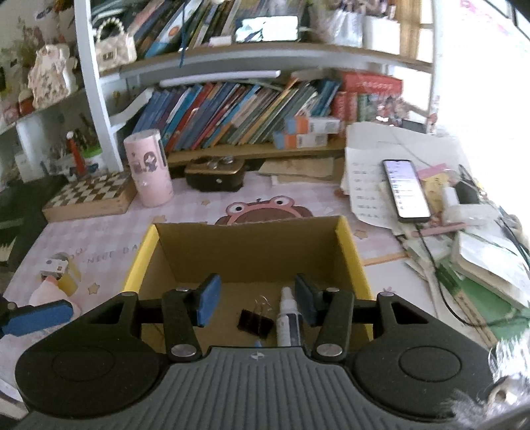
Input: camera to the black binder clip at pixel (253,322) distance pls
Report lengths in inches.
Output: Around 11.9 in
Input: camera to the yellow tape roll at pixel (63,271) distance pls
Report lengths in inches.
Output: Around 13.0 in
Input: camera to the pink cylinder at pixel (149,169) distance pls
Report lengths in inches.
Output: Around 19.5 in
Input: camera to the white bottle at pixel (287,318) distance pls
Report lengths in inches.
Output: Around 11.1 in
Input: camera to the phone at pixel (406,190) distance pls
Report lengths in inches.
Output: Around 17.4 in
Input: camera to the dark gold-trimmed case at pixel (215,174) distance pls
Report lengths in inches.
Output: Around 21.7 in
